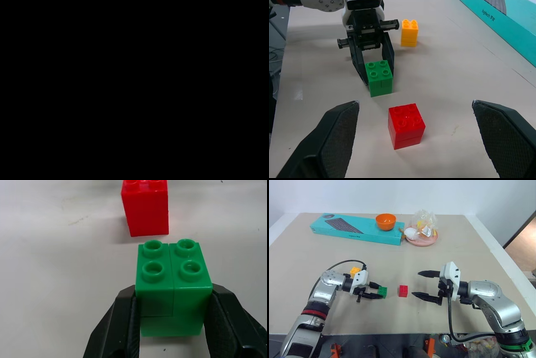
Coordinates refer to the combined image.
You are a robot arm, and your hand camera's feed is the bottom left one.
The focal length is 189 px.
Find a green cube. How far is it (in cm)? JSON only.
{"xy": [170, 285], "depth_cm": 7.8}
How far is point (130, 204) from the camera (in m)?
0.128
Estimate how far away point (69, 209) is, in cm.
17.6
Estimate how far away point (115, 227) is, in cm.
15.6
